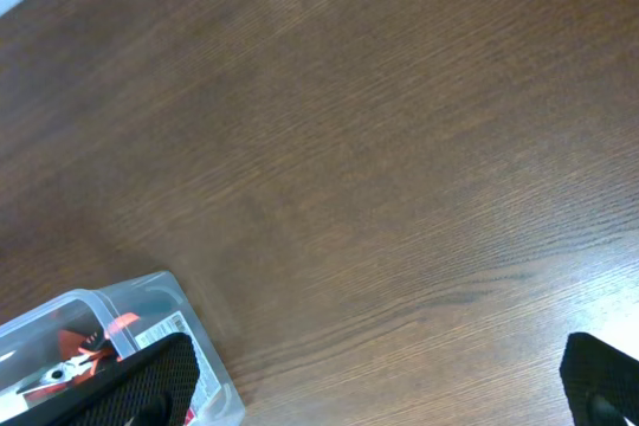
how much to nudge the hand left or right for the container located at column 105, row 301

Roughly 19.1 cm left.

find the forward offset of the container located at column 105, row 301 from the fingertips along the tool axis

14.6 cm from the fingertips.

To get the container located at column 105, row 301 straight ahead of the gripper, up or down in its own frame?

It's down.

